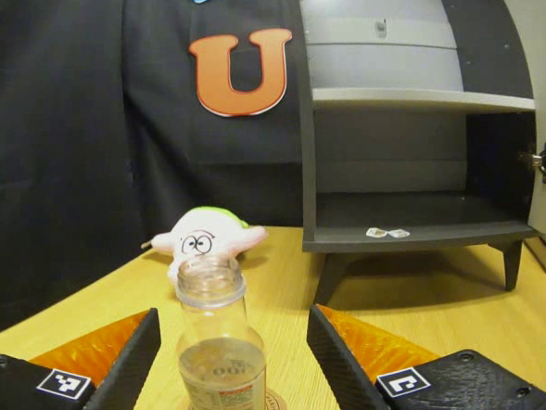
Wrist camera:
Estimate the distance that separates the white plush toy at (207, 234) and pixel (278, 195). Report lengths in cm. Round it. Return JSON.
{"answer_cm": 32}
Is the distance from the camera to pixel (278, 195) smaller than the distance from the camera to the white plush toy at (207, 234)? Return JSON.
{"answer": false}
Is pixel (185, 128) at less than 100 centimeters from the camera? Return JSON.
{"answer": true}
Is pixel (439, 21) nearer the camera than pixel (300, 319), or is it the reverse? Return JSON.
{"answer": "pixel (300, 319)"}
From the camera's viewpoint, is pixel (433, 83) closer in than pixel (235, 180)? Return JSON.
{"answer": true}
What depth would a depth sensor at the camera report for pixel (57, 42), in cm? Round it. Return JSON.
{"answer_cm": 57}
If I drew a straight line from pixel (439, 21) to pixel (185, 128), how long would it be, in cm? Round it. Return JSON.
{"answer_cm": 79}
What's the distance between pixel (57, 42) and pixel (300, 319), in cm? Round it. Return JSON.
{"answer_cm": 100}
